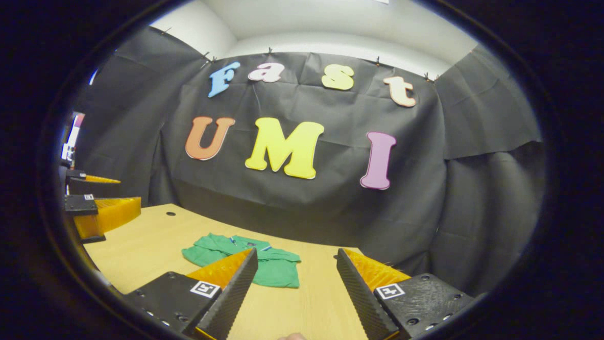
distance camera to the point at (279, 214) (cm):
73
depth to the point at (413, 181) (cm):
69
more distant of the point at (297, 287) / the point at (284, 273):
point at (284, 273)
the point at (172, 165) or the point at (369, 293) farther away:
point at (172, 165)
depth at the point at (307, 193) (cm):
73
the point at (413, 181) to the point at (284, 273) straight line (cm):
74
